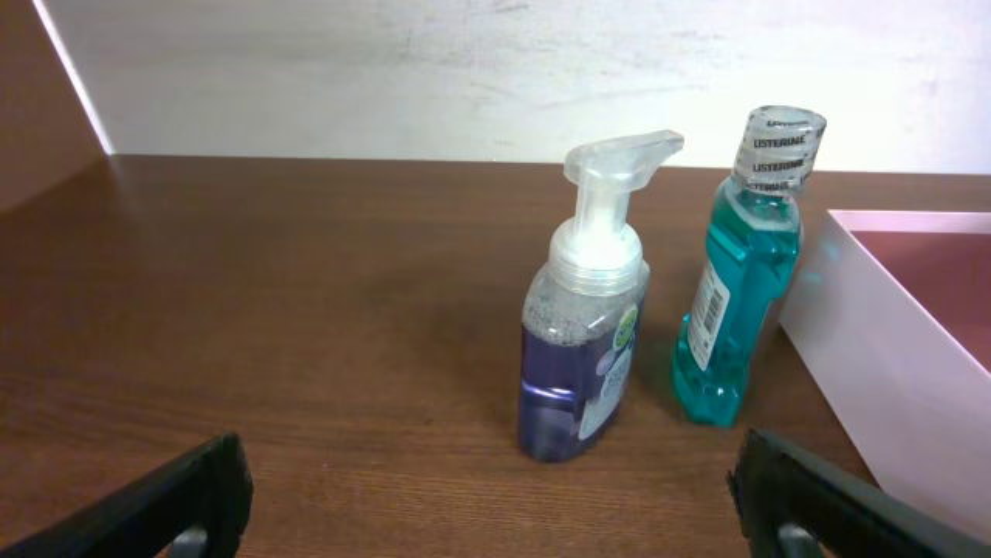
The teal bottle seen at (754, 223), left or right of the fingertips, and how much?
It comes to 0.120m to the right.
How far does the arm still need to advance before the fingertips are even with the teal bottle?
0.150m forward.
